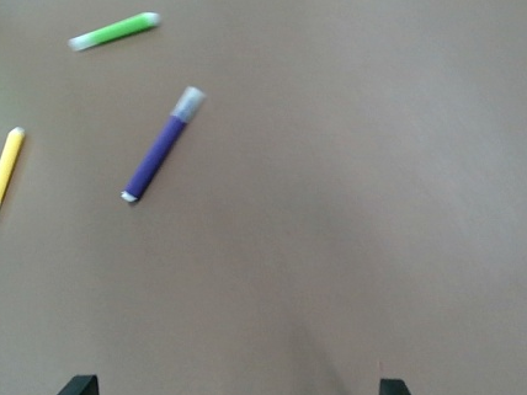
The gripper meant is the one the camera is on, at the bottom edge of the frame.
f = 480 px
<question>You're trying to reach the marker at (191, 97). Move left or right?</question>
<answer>left</answer>
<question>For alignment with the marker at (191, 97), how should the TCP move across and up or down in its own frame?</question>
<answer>Left: 7.1 cm, up: 14.2 cm.</answer>
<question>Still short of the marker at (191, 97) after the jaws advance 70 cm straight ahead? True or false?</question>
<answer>False.</answer>
